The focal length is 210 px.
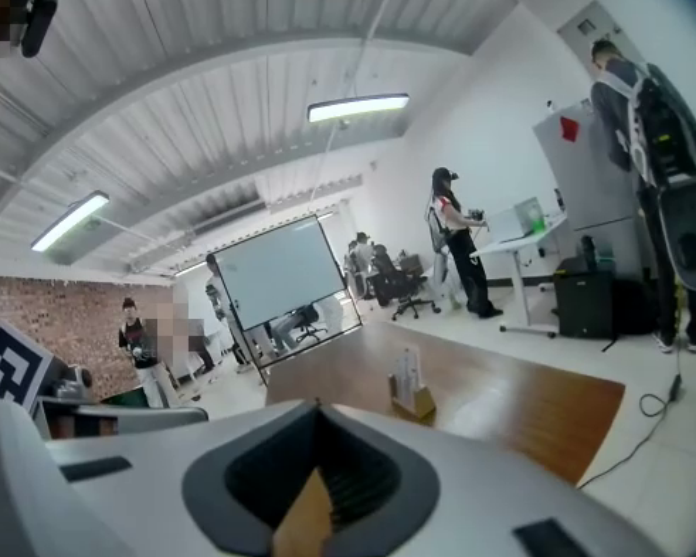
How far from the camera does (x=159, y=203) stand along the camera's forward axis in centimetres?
219.1

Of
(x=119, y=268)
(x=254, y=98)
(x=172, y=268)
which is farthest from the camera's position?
(x=172, y=268)

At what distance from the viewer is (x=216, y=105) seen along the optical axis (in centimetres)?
149.7

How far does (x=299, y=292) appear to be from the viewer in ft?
7.373

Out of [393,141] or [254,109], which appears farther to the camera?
[393,141]

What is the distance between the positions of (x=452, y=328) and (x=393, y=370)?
210.7 centimetres

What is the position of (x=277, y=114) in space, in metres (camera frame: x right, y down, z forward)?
(-0.754, -1.916, 2.036)

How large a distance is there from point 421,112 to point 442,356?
3676 mm

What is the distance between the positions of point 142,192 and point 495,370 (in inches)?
139.77

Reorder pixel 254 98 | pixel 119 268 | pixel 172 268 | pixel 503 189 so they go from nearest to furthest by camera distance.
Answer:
pixel 254 98, pixel 503 189, pixel 119 268, pixel 172 268

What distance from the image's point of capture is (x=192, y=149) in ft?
6.031

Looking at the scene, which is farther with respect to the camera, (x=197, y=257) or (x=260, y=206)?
(x=197, y=257)

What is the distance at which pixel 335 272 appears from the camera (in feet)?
7.697

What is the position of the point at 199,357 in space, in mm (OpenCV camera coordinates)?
(-3455, 1881, 4085)

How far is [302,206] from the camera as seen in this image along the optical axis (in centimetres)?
468.1

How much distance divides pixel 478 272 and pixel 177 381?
5.753 meters

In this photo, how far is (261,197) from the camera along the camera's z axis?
3.832 m

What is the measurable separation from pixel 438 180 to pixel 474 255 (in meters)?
0.933

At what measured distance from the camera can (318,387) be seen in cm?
63.4

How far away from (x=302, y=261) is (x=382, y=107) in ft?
6.453

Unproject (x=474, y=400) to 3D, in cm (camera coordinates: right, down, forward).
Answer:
(25.1, 23.1, 35.8)

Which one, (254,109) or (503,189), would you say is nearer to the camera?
(254,109)

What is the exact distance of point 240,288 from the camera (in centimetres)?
208.6
